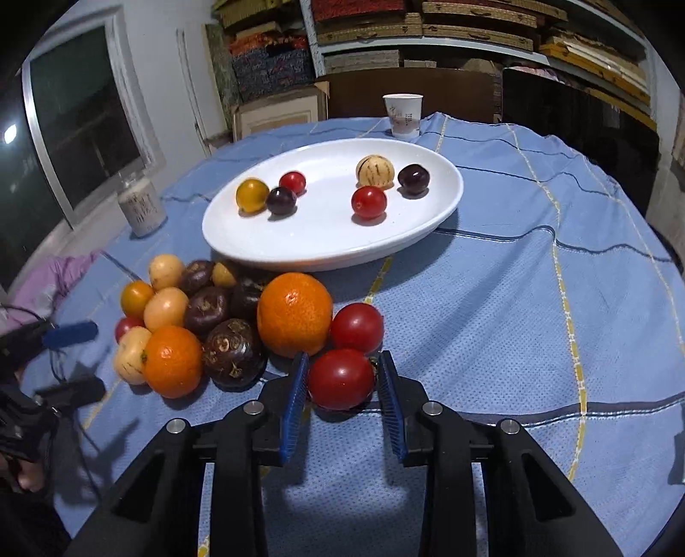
From where the picture was taken, pixel (354, 417) is about 4.8 inches away.
Of the white oval plate at (326, 240) and the red tomato at (341, 379), the more remote from the camera is the white oval plate.
The range from the camera to pixel (151, 240) is 12.2 inches.
The range from the camera to pixel (338, 441) is 4.5 inches.
As far as I can tell, pixel (227, 79) is 45.5 inches from the camera.
